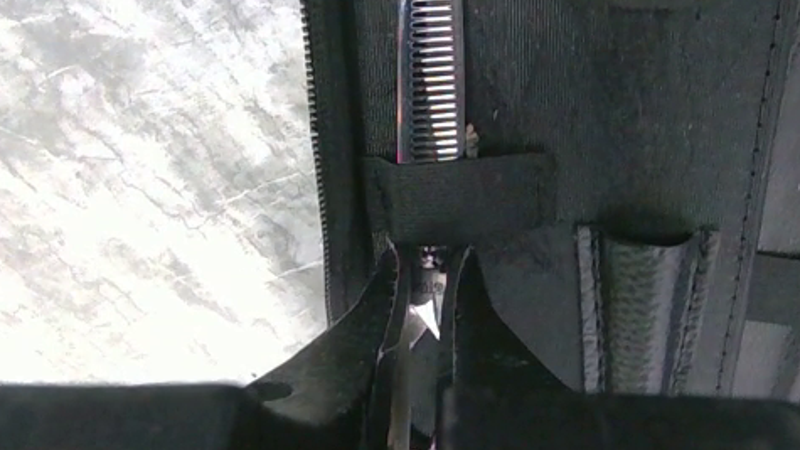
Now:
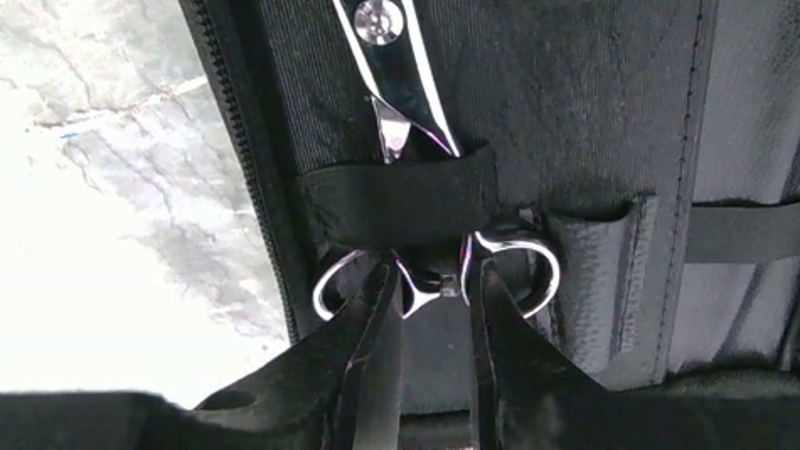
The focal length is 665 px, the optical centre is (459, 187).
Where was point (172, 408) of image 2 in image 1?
on the gripper
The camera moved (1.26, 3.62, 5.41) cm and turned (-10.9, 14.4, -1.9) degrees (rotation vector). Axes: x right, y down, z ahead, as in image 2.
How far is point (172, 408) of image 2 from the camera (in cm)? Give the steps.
In image 1: it moves with the camera, so can't triangulate
Depth ≈ 3.8 cm
